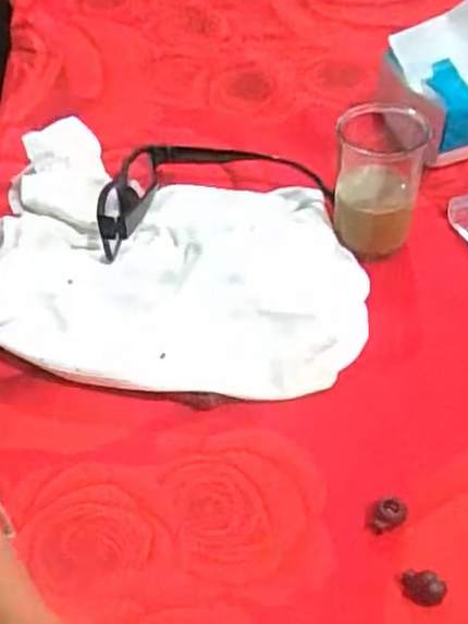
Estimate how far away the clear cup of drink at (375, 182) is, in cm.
43.5
